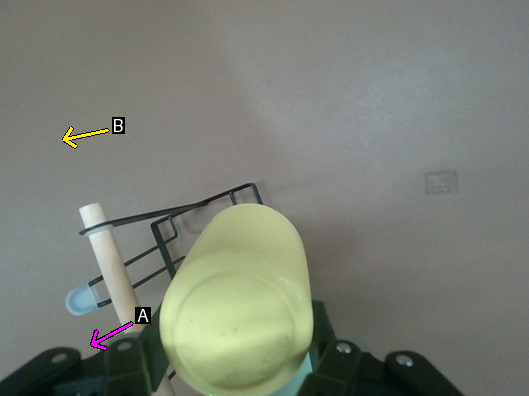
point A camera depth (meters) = 0.41
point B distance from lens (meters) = 0.40
